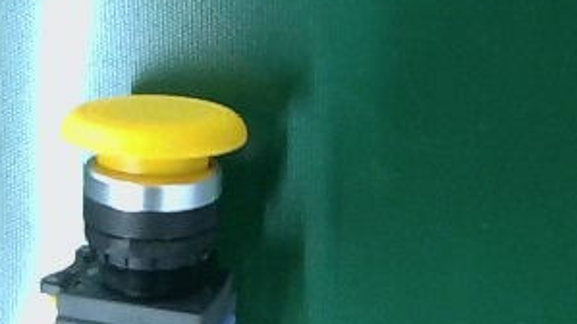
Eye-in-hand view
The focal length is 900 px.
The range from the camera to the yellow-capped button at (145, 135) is 18 cm.
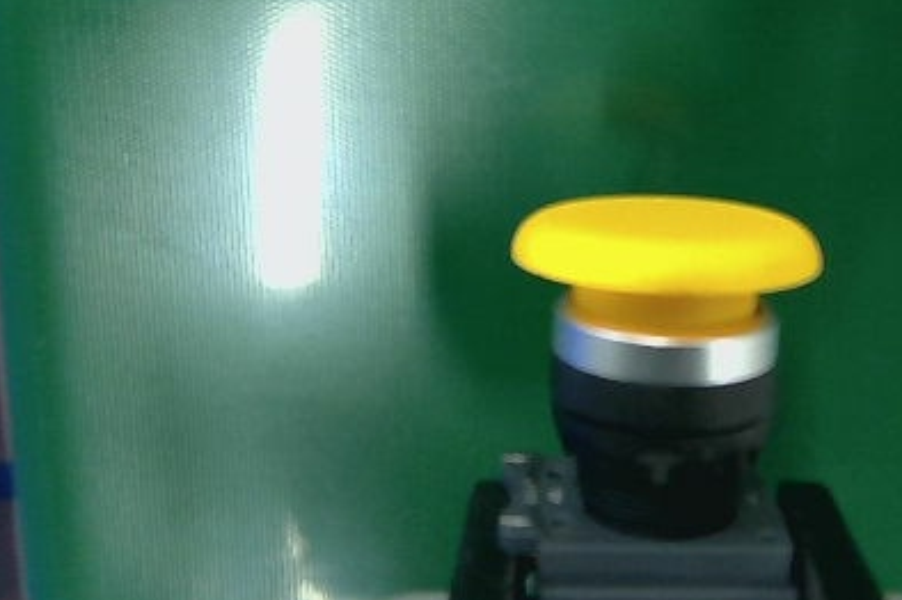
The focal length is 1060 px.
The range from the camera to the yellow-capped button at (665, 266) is 14 cm.
